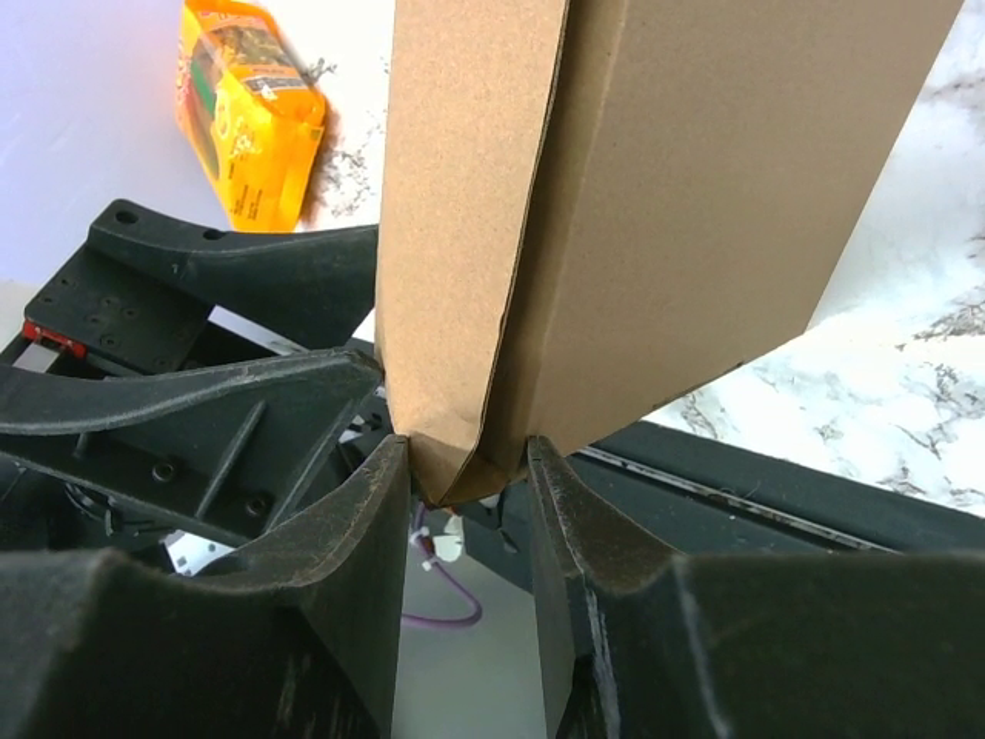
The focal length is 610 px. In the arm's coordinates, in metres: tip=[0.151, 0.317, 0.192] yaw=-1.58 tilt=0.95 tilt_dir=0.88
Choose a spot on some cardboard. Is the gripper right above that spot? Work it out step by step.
Cardboard: pixel (627, 183)
Spot straight below the gripper: (472, 452)
Offset right in the image: about 0.023 m
Offset up in the image: about 0.063 m
Image right, in the arm's axes = (cos(yaw), sin(yaw)) = (cos(-1.58), sin(-1.58)) = (-0.009, -1.000)
Image up, in the arm's axes = (-sin(yaw), cos(yaw)) = (1.000, -0.009)
Move = offset right * image right + offset up * image up = 0.023 * (-0.009, -1.000) + 0.063 * (1.000, -0.009) = (0.063, -0.024) m
New position = tip + move = (0.151, 0.317) + (0.063, -0.024) = (0.214, 0.293) m
Length of the move = sqrt(0.063^2 + (-0.024)^2) = 0.067 m
Lined up (within 0.02 m)? 0.067 >= 0.02, so no
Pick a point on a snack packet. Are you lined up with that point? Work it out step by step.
Snack packet: pixel (251, 116)
Spot straight below the gripper: (472, 452)
Offset right in the image: about -0.392 m
Offset up in the image: about 0.105 m
Image right, in the arm's axes = (cos(yaw), sin(yaw)) = (cos(-1.58), sin(-1.58)) = (-0.009, -1.000)
Image up, in the arm's axes = (-sin(yaw), cos(yaw)) = (1.000, -0.009)
Move = offset right * image right + offset up * image up = -0.392 * (-0.009, -1.000) + 0.105 * (1.000, -0.009) = (0.109, 0.391) m
New position = tip + move = (0.151, 0.317) + (0.109, 0.391) = (0.260, 0.708) m
Length of the move = sqrt(0.109^2 + 0.391^2) = 0.406 m
Lined up (within 0.02 m)? 0.406 >= 0.02, so no
